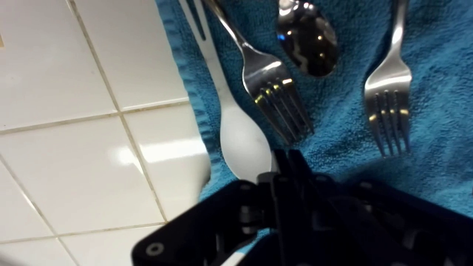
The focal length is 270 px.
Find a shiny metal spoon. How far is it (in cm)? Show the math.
Position in the image: (310, 42)
Opposite edges: (285, 51), (326, 19)
Span in the image = √((326 − 285)² + (51 − 19)²) = 52 px
Real span ≈ 2.8 cm
Distance = focal length × real span / span in the image = 270 × 2.8 / 52 = 14.5 cm
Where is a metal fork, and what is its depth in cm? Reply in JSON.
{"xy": [264, 72], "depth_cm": 16.9}
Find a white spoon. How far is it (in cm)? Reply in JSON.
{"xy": [244, 142], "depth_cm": 18.9}
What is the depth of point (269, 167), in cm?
19.4
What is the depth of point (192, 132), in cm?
20.0
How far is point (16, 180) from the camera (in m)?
0.23
